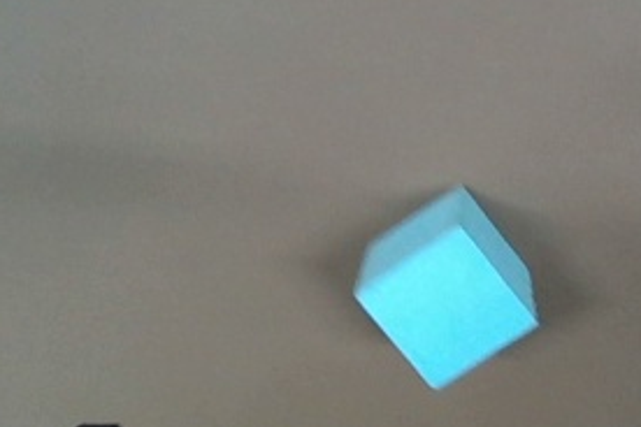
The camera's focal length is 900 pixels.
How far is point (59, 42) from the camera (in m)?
0.437
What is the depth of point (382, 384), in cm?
48.0
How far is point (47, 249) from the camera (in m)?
0.466
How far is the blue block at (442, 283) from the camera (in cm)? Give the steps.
Physical span: about 7.5 cm
Edges: (400, 225), (492, 353)
Span in the image = sqrt((492 - 400)^2 + (353 - 225)^2) = 158 px
Distance = focal length * physical span / span in the image = 900 * 7.5 / 158 = 42.7 cm
